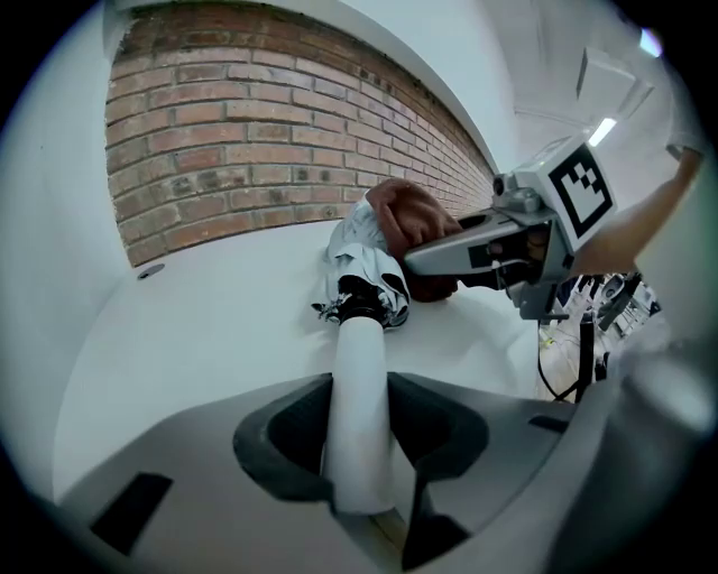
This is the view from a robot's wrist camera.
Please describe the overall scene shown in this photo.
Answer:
A gripper in the foreground holds a white cylindrical shaft with gathered silvery fabric at its far end. A second gripper bearing a black-and-white square marker reaches in from the right beside a brown item. A pale surface and a red brick wall lie behind them.
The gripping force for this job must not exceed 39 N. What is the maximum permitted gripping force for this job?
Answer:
39 N
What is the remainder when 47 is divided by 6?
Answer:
The remainder is 5.
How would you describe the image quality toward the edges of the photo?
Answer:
The image has strong wide-angle distortion, and its corners fade to black.
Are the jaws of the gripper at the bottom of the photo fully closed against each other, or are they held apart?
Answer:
The jaws are held apart, with a white cylindrical object between them.
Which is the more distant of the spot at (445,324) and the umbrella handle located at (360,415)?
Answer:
the spot at (445,324)
